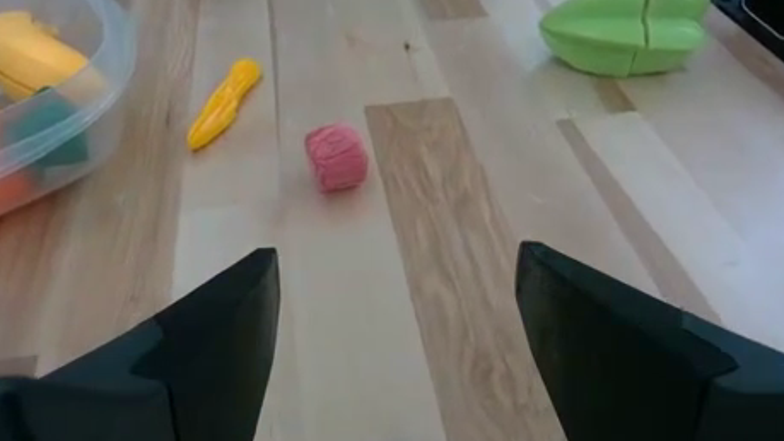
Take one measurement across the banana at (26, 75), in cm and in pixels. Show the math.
Physical size ≈ 3.6 cm
Edges: (8, 97), (59, 39)
Size in the image = sqrt((59 - 8)^2 + (97 - 39)^2) = 77 px
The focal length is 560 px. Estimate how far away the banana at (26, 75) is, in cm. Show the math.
Distance from the camera = focal length * physical size / size in the image = 560 * 3.6 / 77 = 26.2 cm
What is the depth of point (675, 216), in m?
0.234
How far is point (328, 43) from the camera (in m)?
0.327
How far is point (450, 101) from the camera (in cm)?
28.8
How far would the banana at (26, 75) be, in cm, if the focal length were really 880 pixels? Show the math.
Distance from the camera = focal length * physical size / size in the image = 880 * 3.6 / 77 = 41.1 cm
